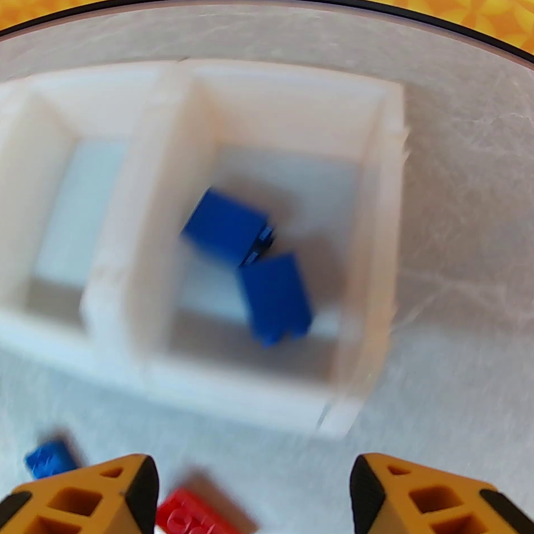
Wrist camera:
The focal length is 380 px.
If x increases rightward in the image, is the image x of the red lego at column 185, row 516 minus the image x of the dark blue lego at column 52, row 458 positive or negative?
positive
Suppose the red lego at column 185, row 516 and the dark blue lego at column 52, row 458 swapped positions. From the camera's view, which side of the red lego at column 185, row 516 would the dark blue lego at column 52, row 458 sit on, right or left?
right
